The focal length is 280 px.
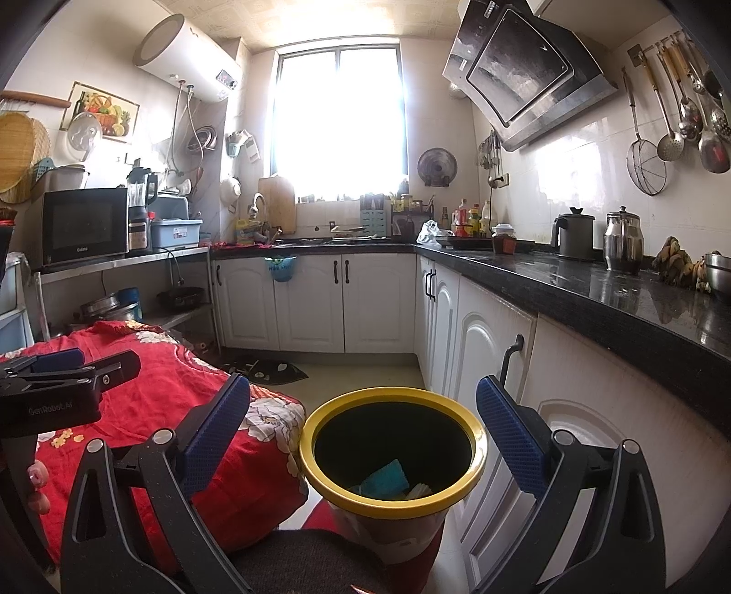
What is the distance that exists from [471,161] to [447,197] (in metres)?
0.375

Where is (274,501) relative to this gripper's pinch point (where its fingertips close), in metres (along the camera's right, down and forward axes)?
(-0.104, 0.197, 0.123)

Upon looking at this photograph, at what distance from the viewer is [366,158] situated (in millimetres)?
2003

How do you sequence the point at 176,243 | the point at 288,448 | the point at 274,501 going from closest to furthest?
the point at 274,501 < the point at 288,448 < the point at 176,243

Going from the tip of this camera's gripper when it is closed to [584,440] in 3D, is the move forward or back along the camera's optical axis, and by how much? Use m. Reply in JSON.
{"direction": "forward", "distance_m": 0.057}

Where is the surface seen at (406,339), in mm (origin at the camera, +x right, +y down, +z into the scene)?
(251, 230, 1619)

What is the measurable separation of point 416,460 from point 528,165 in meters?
1.413

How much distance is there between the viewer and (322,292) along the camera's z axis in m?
1.586

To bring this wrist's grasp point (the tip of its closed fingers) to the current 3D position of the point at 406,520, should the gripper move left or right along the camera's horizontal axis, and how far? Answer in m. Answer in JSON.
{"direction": "right", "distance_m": 0.053}

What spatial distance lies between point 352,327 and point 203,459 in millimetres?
1563

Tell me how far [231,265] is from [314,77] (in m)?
1.837

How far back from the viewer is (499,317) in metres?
0.445

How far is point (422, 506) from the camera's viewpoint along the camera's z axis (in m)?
0.236

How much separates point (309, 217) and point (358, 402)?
71.56 inches

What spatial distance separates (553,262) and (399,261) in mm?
1011

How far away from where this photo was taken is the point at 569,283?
0.248 metres

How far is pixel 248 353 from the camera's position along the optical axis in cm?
173.1

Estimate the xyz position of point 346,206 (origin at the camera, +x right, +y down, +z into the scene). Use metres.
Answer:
(-0.123, -0.695, 2.006)

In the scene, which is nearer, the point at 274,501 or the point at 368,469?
the point at 274,501

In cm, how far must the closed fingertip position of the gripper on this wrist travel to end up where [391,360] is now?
157.2

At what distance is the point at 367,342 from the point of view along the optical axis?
64.72 inches

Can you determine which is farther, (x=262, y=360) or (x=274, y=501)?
(x=262, y=360)

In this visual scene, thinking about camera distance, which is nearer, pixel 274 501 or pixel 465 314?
pixel 274 501

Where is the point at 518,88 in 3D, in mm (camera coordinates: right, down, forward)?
(666, -909, 802)

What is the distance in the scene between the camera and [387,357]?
165.6cm

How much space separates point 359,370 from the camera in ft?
5.337

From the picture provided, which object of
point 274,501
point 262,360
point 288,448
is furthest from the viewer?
point 262,360
